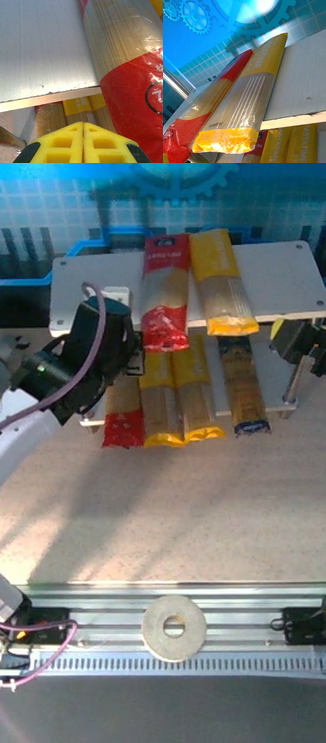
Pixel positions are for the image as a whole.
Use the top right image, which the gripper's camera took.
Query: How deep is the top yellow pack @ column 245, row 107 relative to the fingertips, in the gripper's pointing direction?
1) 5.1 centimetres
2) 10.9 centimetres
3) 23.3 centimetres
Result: 2)
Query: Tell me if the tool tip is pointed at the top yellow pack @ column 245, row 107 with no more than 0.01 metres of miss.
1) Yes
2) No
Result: 2)
